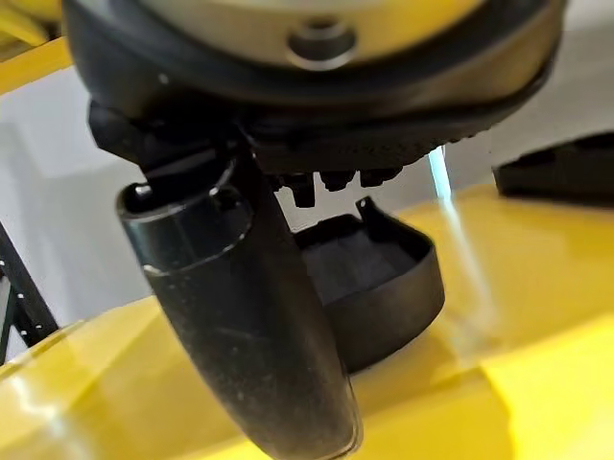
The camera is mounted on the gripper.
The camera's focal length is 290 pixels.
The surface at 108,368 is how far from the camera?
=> 10.7in
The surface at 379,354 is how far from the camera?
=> 4.7in
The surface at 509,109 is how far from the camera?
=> 2.4in
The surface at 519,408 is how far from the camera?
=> 4.1in
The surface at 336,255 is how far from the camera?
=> 7.4in
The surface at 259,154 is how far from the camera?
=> 2.7in
